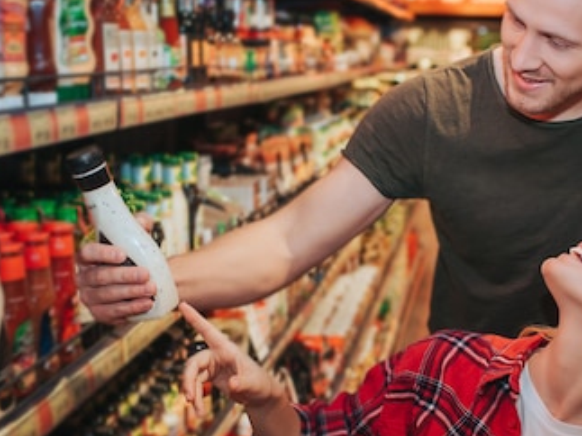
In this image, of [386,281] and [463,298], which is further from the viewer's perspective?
[386,281]

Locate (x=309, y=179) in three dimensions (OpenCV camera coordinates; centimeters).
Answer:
(8, -17, 454)

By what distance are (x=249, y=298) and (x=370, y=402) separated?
363 millimetres

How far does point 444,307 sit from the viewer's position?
2.21 meters

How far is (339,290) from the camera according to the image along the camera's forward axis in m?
5.13

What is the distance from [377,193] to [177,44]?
103 cm

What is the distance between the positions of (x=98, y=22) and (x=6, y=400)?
89 centimetres

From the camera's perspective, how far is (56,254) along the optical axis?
197 centimetres

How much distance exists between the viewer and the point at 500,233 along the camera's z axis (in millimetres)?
1998

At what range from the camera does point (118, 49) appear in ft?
7.53

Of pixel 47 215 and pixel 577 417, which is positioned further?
pixel 47 215

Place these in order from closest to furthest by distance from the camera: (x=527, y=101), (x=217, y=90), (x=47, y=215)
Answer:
(x=527, y=101), (x=47, y=215), (x=217, y=90)

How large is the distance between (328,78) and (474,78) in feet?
8.45

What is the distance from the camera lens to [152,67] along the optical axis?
2.50 metres

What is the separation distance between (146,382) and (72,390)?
849 millimetres

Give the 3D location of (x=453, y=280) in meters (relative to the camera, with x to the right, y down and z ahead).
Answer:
(0.35, 0.13, 2.14)

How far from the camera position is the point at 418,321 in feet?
23.6

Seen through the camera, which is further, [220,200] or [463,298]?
[220,200]

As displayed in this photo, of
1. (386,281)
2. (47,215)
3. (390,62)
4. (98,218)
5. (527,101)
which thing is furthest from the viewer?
(390,62)

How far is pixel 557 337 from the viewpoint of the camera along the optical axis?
62.6 inches

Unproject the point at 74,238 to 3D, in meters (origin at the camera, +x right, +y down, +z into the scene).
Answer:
(-0.45, 0.04, 2.19)

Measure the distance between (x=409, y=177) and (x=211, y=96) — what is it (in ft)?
2.69

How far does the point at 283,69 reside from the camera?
3.94m
